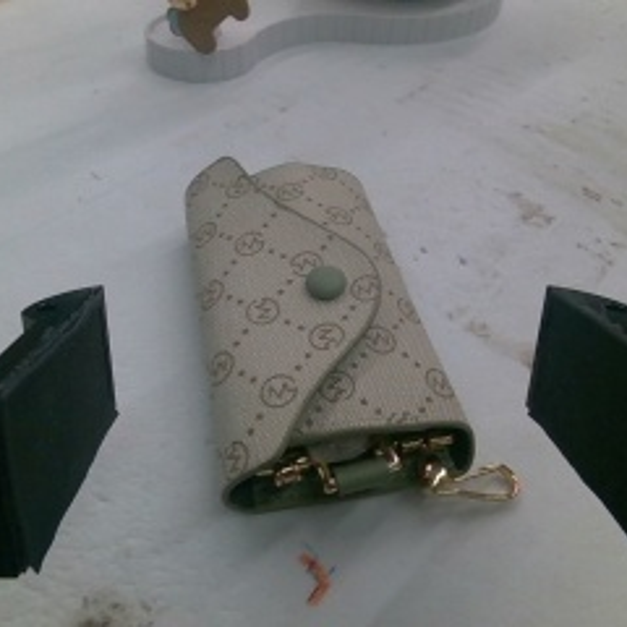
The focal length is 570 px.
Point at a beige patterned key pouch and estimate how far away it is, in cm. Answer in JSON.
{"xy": [338, 416], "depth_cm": 12.7}
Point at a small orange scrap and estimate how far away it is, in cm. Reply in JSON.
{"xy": [314, 568], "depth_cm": 12.8}
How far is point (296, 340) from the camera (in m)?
0.136
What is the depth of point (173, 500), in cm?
13.8
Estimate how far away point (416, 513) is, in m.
0.137
